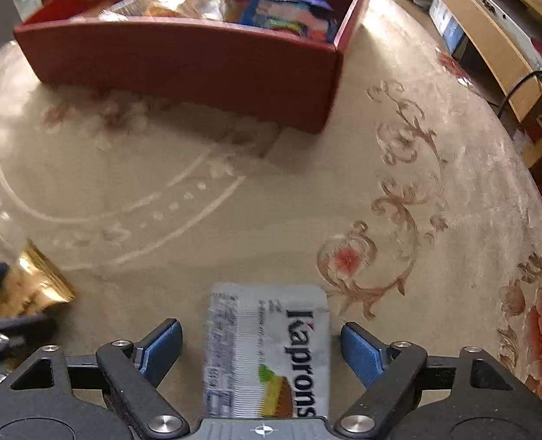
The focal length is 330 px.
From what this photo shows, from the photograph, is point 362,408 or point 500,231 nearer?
point 362,408

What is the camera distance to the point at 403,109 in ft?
0.716

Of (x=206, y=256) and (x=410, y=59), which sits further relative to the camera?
(x=410, y=59)

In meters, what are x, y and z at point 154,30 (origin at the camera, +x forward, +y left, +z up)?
(0.161, 0.067, 0.114)

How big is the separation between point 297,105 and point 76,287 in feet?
0.537

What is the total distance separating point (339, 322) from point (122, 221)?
130 millimetres

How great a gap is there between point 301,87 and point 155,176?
3.90 inches

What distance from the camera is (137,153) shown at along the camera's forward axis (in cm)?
19.3

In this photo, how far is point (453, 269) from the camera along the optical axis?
0.545 ft

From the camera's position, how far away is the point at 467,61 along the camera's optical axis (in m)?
0.500

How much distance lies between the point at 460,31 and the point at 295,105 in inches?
21.59

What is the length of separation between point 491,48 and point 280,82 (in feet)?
1.057

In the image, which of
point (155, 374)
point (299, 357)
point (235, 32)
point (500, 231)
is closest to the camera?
point (155, 374)

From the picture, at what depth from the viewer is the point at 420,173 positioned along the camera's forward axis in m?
0.193

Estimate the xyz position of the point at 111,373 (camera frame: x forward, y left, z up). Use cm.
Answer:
(6.9, 4.1, -3.8)

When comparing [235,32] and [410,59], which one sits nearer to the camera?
[235,32]

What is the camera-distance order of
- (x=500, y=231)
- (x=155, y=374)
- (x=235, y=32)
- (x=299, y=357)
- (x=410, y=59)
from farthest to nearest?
(x=410, y=59), (x=500, y=231), (x=235, y=32), (x=299, y=357), (x=155, y=374)

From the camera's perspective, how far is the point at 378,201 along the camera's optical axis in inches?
7.20

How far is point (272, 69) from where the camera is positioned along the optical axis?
0.546 ft

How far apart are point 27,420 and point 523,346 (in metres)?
0.234

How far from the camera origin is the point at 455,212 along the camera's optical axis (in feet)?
0.597

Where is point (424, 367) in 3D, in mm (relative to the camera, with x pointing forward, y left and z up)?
(79, -45, -41)

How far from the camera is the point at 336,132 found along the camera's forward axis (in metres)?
0.204
